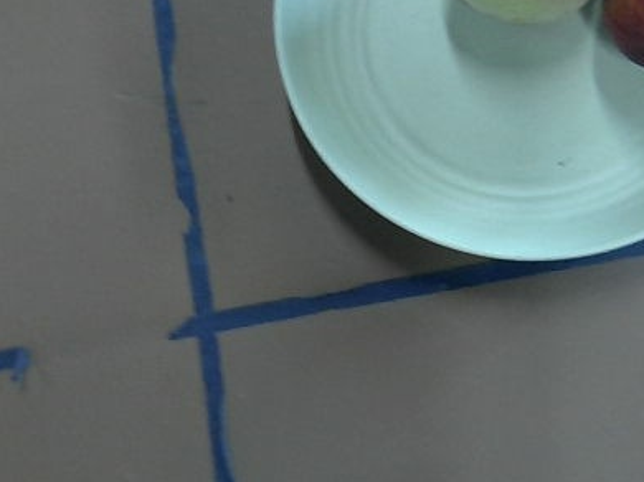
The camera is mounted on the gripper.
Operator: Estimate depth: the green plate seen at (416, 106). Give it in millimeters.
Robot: 355 millimeters
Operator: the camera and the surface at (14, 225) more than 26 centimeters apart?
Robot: Yes
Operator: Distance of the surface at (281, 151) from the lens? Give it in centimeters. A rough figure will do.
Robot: 37 centimeters
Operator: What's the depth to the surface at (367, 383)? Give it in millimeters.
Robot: 357 millimeters
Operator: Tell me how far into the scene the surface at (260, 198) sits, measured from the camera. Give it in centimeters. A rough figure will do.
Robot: 37 centimeters
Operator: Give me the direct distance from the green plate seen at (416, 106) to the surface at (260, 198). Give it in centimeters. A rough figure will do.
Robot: 9 centimeters
